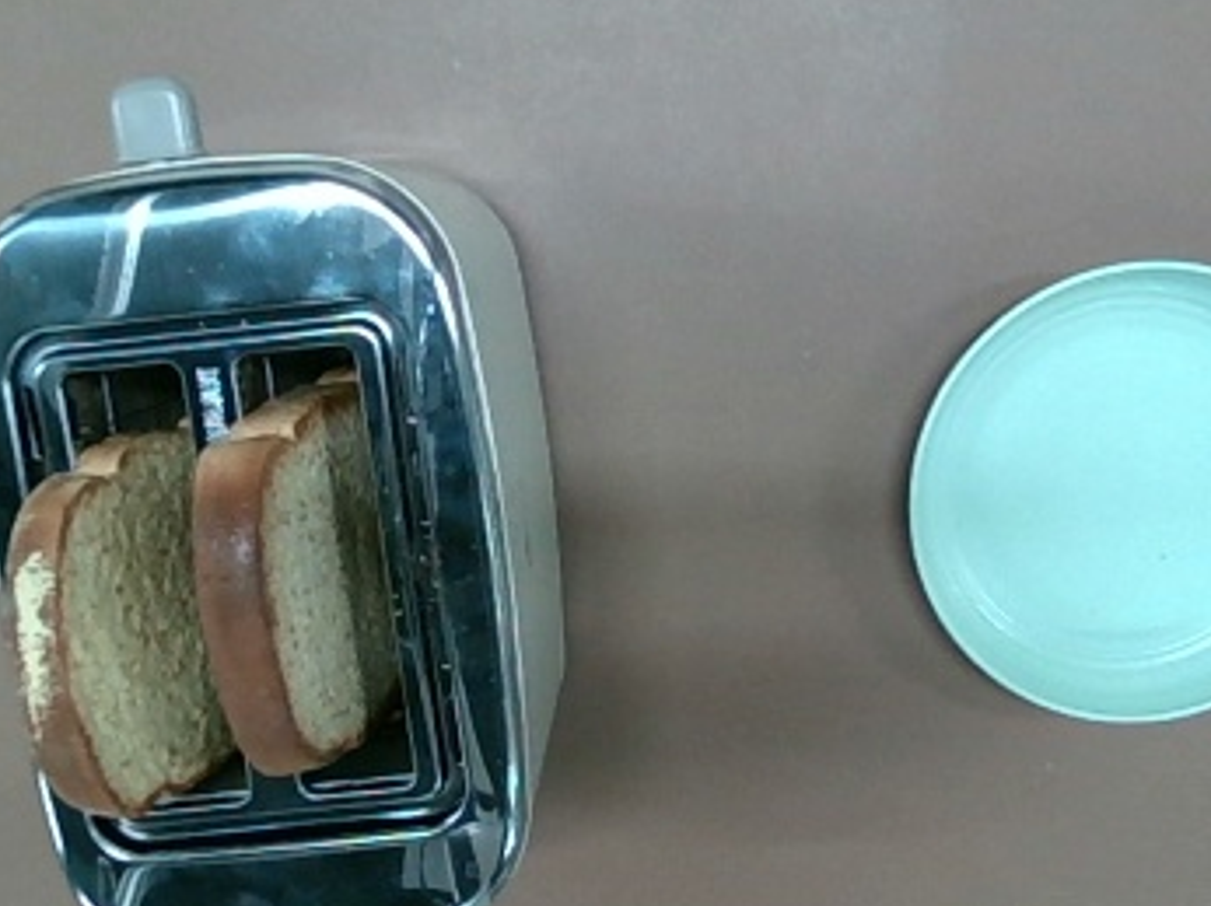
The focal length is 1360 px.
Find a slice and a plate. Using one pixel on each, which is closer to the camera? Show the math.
Slice: at (117, 690), depth ≈ 38.3 cm
Plate: at (1142, 494), depth ≈ 58.5 cm
Depths: 38.3 < 58.5
Closer to the camera: slice
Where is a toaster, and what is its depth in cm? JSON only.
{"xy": [173, 288], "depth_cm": 39.0}
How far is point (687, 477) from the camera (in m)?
0.589
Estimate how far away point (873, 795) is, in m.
0.615
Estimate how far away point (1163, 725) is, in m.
0.610
